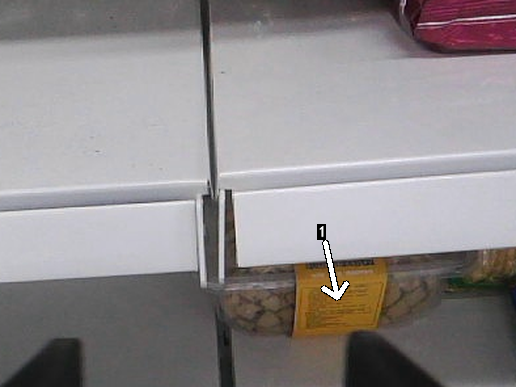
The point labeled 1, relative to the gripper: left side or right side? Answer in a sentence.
That's right.
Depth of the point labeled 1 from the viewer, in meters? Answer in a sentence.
It's about 0.524 metres away.
